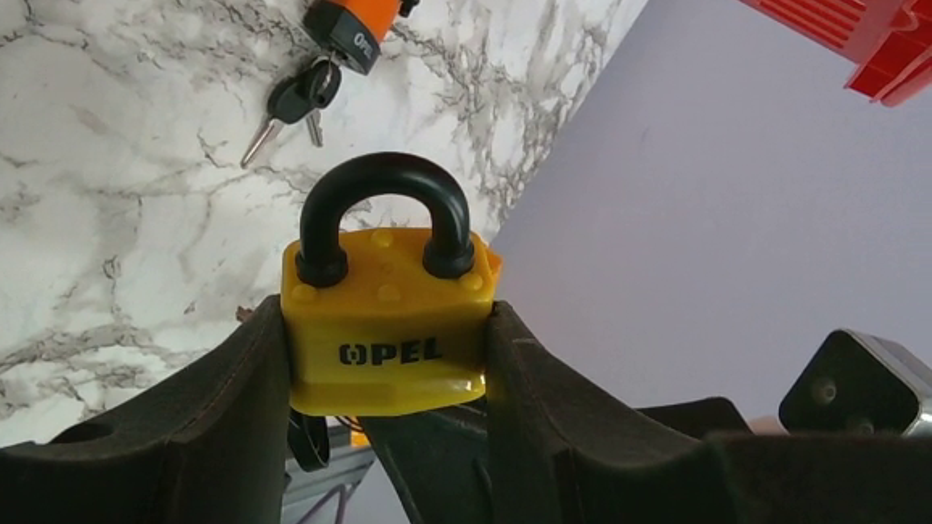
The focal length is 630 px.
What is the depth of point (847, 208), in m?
0.656
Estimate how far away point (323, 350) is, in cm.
13.0
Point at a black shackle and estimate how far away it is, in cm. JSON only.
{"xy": [368, 176], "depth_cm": 11.4}
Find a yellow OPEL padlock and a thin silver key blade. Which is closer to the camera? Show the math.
Yellow OPEL padlock: at (386, 308), depth: about 12.7 cm
Thin silver key blade: at (271, 124), depth: about 32.7 cm
Comparison: 12.7 < 32.7
Closer: yellow OPEL padlock
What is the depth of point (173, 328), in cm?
35.0
